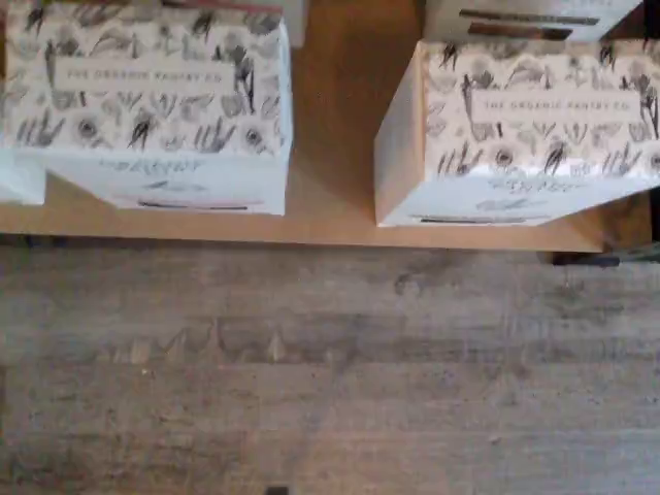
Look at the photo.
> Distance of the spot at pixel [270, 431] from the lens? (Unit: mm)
Maybe 508 mm.
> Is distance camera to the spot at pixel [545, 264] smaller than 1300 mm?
Yes
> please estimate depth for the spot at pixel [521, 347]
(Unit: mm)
534 mm from the camera.
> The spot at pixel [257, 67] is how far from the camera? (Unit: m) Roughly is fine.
Roughly 0.27 m.
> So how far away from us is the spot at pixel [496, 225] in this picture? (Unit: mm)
Looks like 454 mm.
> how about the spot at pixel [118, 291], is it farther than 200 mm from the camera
Yes
